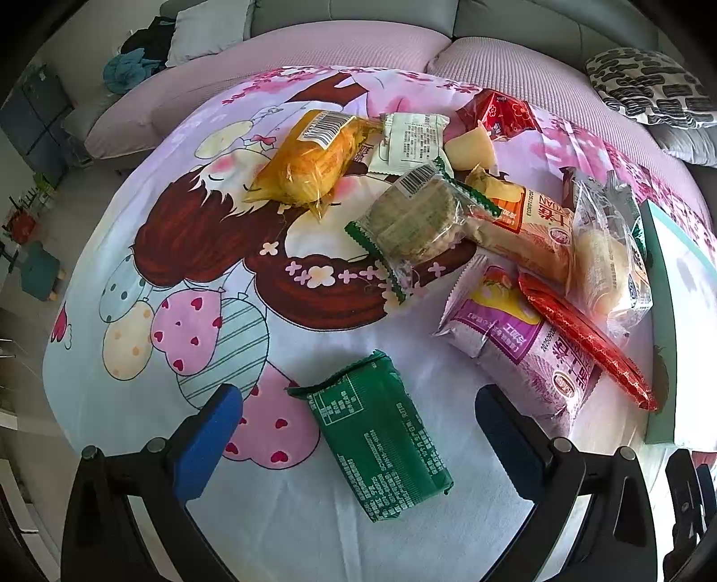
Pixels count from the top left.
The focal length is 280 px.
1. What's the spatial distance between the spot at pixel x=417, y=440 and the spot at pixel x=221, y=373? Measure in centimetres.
11.4
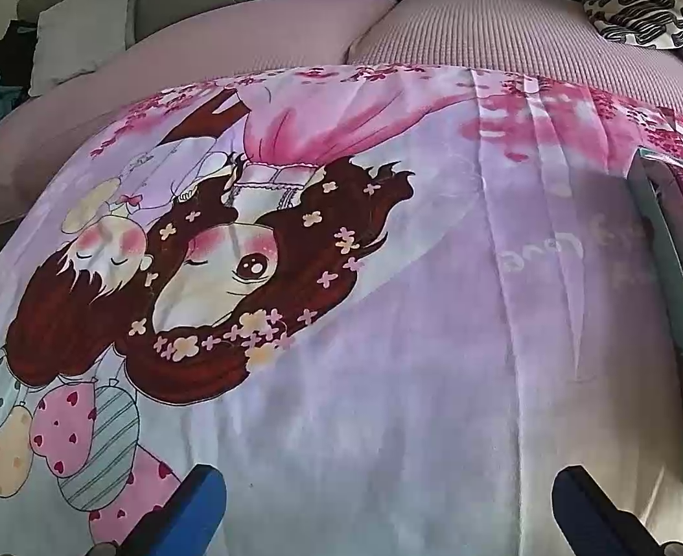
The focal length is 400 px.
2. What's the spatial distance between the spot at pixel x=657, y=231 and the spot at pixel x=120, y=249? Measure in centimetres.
35.7
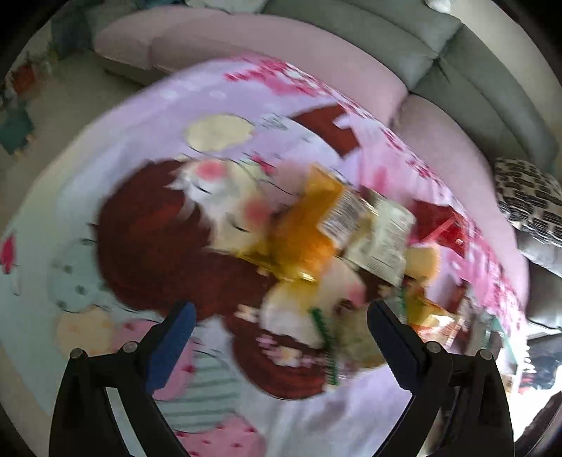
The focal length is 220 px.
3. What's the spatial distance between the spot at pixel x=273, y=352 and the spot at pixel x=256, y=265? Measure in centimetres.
6.6
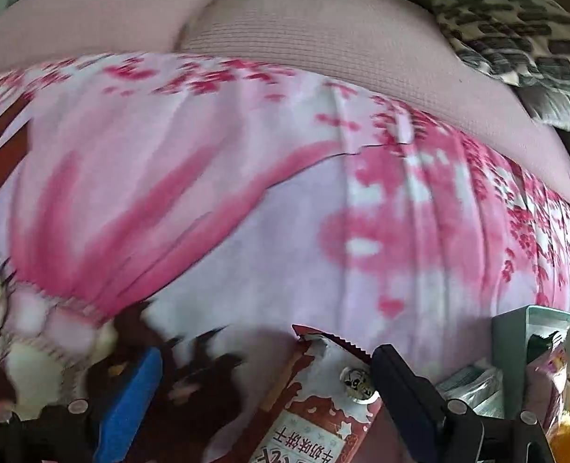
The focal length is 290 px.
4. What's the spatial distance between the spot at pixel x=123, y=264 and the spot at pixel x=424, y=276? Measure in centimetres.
15.7
